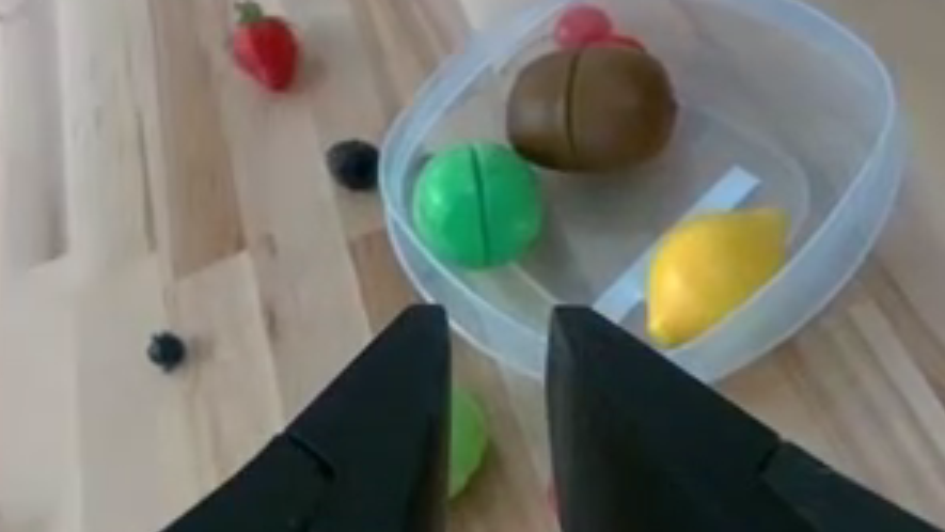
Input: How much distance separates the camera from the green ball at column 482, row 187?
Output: Estimated at 14.7 in.
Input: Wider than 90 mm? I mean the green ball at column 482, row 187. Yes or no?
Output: No
